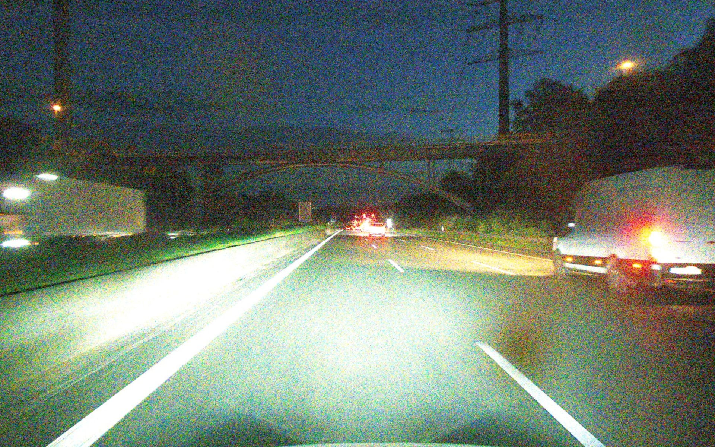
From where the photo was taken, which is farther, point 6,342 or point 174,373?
point 174,373

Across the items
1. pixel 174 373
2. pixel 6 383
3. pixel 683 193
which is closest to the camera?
pixel 6 383

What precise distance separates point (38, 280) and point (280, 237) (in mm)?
21833

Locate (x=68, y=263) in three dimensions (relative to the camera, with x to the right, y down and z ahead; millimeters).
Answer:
(-3403, 475, 6933)

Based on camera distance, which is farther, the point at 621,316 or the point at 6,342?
the point at 621,316

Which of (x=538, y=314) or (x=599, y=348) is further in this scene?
(x=538, y=314)

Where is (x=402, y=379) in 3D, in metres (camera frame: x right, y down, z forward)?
(0.38, 1.49, 5.87)

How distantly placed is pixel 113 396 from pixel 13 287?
4.93ft

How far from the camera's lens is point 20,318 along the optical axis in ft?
18.7

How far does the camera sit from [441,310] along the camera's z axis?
34.7 ft

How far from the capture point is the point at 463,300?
12.1 m

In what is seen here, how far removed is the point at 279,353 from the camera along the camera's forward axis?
7.03m

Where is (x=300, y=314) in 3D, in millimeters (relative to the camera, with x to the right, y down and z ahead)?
(-1042, 1499, 9966)

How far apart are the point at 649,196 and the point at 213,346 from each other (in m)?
9.61

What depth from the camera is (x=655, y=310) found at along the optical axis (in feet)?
36.4

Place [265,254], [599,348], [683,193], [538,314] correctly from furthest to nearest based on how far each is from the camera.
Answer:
[265,254] > [683,193] > [538,314] > [599,348]

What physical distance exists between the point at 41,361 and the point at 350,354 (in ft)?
10.6

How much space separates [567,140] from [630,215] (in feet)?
99.9

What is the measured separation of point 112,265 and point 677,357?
7.31 m

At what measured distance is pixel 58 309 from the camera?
6.43 metres

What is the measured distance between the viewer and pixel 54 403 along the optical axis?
502cm

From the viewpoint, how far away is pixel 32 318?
5918 millimetres

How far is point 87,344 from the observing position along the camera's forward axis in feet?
22.4
